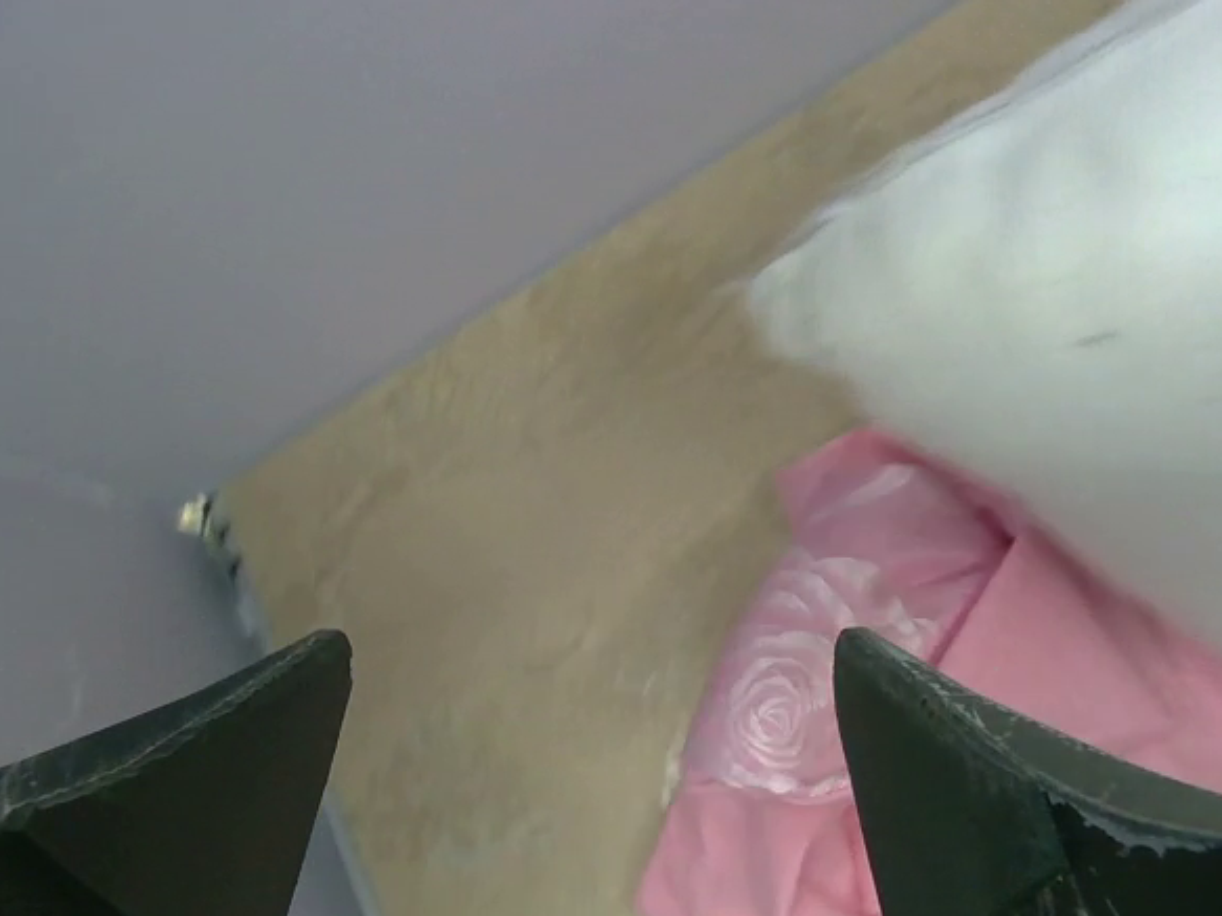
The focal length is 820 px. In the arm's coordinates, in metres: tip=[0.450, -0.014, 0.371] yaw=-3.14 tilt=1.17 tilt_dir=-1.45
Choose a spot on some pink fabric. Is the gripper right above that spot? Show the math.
Pink fabric: pixel (757, 879)
Spot straight below the gripper: (744, 726)
Offset right in the picture ≈ -0.007 m
Offset up in the picture ≈ -0.071 m
Picture right, in the arm's axes = (cos(yaw), sin(yaw)) = (cos(-3.14), sin(-3.14)) = (-1.000, -0.002)
Picture up, in the arm's axes = (-sin(yaw), cos(yaw)) = (0.002, -1.000)
Move = offset right × picture right + offset up × picture up = -0.007 × (-1.000, -0.002) + (-0.071) × (0.002, -1.000) = (0.007, 0.071) m
Target = tip + move = (0.450, -0.014) + (0.007, 0.071) = (0.457, 0.057) m
Distance to move = √(0.007² + 0.071²) = 0.071 m
Lined up (within 0.02 m)? 0.071 ≥ 0.02, so no
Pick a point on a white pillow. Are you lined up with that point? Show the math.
White pillow: pixel (1051, 294)
Spot straight below the gripper: (744, 726)
Offset right in the picture ≈ 0.106 m
Offset up in the picture ≈ 0.099 m
Picture right, in the arm's axes = (cos(yaw), sin(yaw)) = (cos(-3.14), sin(-3.14)) = (-1.000, -0.002)
Picture up, in the arm's axes = (-sin(yaw), cos(yaw)) = (0.002, -1.000)
Move = offset right × picture right + offset up × picture up = 0.106 × (-1.000, -0.002) + 0.099 × (0.002, -1.000) = (-0.106, -0.099) m
Target = tip + move = (0.450, -0.014) + (-0.106, -0.099) = (0.344, -0.113) m
Distance to move = √((-0.106)² + (-0.099)²) = 0.145 m
Lined up (within 0.02 m)? 0.145 ≥ 0.02, so no
